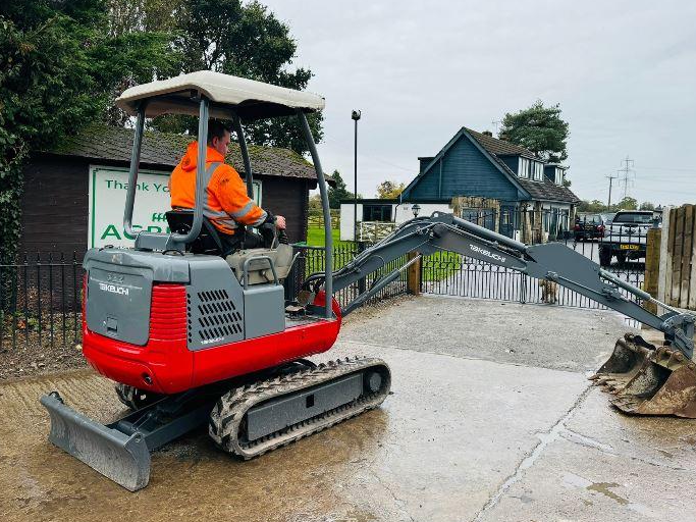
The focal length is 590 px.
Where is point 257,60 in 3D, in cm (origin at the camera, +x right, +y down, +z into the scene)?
(-427, -943, 2779)

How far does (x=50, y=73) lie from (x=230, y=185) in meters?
5.98

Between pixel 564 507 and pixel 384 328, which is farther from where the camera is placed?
pixel 384 328

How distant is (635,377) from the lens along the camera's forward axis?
595 cm

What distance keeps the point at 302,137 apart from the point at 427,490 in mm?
23639

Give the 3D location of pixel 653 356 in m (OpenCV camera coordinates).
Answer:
(2.91, 0.91, 5.65)

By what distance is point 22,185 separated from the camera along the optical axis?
28.9 feet

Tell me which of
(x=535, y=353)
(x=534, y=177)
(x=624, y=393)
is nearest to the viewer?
(x=624, y=393)

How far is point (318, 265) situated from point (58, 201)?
454cm

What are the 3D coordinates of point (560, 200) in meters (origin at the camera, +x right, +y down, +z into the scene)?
(13.59, -3.87, 37.70)

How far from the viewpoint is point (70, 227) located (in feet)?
31.0

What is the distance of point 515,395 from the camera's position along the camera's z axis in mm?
6053

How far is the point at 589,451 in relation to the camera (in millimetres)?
4667

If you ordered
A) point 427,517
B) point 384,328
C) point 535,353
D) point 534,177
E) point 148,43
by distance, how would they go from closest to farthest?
point 427,517 < point 535,353 < point 384,328 < point 148,43 < point 534,177

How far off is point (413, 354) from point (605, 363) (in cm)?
228

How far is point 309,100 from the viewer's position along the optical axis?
187 inches

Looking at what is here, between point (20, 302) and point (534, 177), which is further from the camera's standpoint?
point (534, 177)

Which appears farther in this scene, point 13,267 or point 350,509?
point 13,267

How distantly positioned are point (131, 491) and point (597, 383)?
188 inches

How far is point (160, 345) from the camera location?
3.78 meters

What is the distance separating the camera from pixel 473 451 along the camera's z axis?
4645mm

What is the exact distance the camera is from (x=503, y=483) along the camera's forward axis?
13.4ft

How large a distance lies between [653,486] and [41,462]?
4.34 meters
